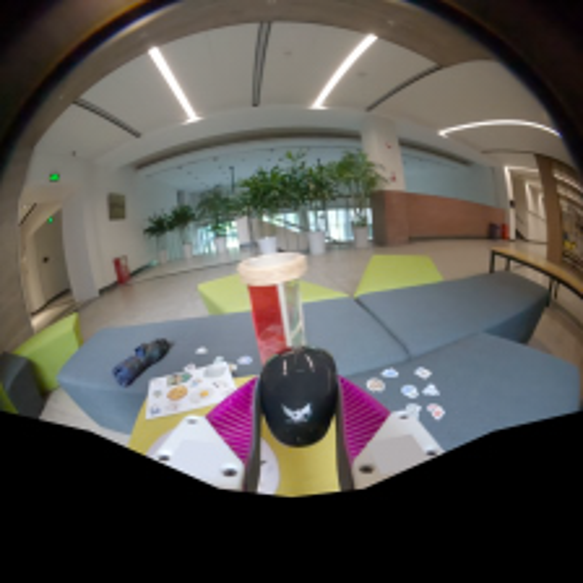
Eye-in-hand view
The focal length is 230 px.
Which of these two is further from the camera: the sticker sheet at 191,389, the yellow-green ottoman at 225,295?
yellow-green ottoman
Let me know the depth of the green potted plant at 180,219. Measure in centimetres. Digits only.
554.5
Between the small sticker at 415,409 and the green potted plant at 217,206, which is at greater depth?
green potted plant
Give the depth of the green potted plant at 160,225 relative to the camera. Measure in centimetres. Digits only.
548.1
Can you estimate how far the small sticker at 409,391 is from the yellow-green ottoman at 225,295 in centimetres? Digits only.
99.5
